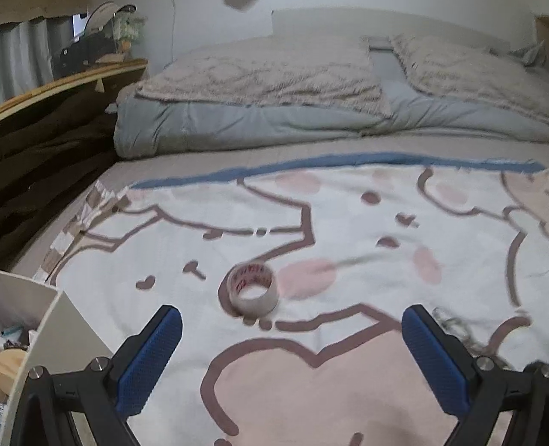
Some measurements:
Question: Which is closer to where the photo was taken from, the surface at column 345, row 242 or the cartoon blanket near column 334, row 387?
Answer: I'd say the cartoon blanket near column 334, row 387.

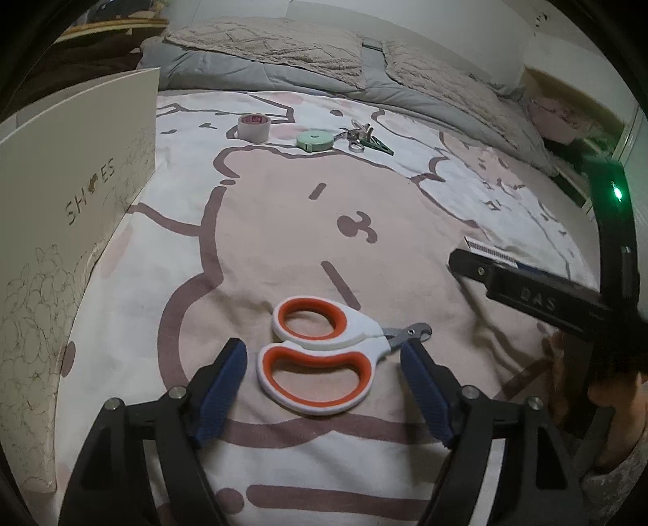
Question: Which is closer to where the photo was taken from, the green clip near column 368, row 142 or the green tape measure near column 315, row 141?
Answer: I'd say the green tape measure.

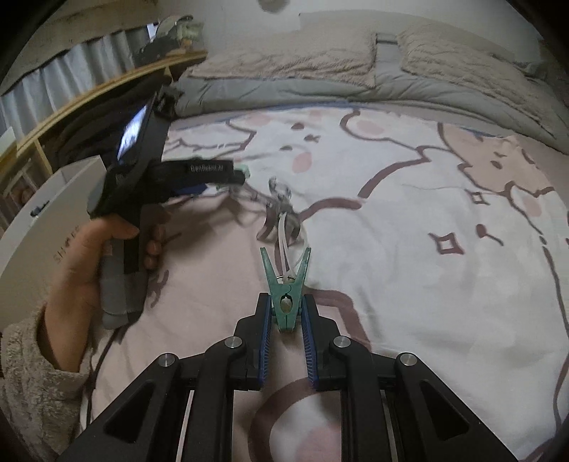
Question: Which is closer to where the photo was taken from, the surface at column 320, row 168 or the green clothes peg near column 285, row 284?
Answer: I'd say the green clothes peg near column 285, row 284.

